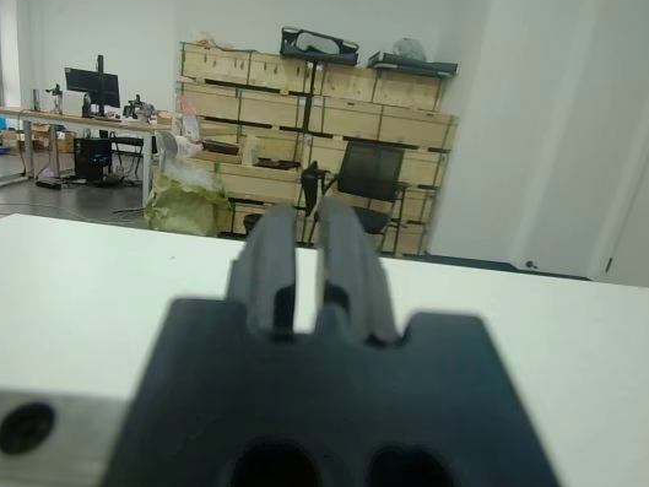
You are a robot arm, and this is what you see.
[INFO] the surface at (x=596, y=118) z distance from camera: 87.3 in
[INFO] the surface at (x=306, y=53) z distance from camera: 108.8 in
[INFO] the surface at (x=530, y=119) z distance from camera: 94.9 in
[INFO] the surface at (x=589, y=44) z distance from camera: 85.3 in
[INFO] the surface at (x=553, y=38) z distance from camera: 89.4 in
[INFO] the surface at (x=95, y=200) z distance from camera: 118.6 in
